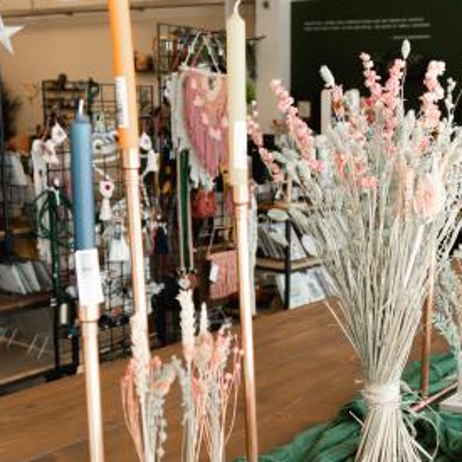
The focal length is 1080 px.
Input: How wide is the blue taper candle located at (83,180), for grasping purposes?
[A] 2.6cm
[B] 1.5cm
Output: [A] 2.6cm
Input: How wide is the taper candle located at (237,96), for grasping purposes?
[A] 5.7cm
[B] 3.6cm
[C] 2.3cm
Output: [C] 2.3cm
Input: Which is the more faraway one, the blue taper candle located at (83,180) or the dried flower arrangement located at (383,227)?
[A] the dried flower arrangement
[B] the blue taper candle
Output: [A] the dried flower arrangement
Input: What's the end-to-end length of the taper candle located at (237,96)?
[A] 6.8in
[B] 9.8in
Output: [B] 9.8in
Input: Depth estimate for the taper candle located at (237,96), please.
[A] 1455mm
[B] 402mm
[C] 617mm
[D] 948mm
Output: [A] 1455mm
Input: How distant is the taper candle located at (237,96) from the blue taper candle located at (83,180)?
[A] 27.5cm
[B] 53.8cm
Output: [A] 27.5cm
